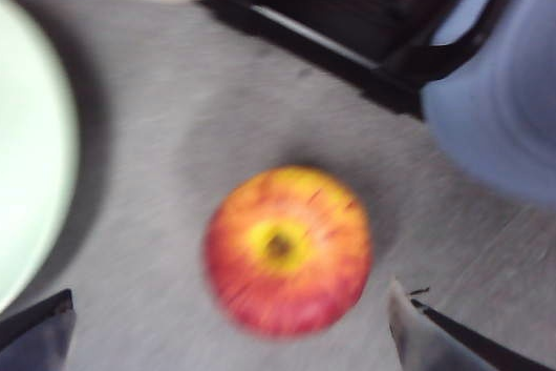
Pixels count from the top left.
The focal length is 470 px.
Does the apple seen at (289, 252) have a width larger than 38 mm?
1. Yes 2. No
1. Yes
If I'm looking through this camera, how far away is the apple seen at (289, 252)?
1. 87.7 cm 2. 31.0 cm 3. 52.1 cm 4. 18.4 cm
4. 18.4 cm
